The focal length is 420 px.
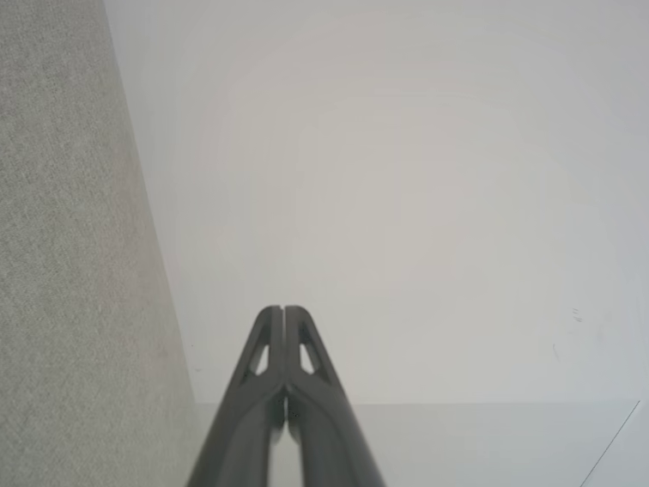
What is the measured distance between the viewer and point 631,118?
47.9cm

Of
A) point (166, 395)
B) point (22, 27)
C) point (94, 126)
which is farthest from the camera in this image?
point (166, 395)

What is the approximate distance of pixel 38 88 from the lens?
0.202 metres

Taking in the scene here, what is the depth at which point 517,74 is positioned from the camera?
17.54 inches

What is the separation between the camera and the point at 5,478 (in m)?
0.170

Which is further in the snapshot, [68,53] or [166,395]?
[166,395]

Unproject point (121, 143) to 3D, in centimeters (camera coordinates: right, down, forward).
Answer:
(-15.5, -7.7, 30.9)

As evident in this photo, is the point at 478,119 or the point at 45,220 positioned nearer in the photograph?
the point at 45,220

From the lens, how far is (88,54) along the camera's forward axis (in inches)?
10.31

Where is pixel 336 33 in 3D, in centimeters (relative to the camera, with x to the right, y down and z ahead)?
(1.2, -21.0, 42.2)

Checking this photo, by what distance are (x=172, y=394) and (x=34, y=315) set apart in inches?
9.86

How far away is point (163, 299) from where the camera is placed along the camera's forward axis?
1.274ft

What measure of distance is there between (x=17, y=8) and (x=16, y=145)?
0.223 feet

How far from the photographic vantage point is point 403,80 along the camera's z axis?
444mm

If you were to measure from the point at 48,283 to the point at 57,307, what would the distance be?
0.016 metres

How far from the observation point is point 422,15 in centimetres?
41.8

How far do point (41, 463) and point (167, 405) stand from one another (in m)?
0.203

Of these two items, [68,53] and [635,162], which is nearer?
[68,53]

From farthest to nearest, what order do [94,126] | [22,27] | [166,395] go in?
1. [166,395]
2. [94,126]
3. [22,27]

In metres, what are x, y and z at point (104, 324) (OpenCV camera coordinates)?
(-0.144, 0.053, 0.263)

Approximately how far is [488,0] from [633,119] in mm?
218

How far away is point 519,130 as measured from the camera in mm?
474

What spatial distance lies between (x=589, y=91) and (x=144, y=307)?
49.4cm
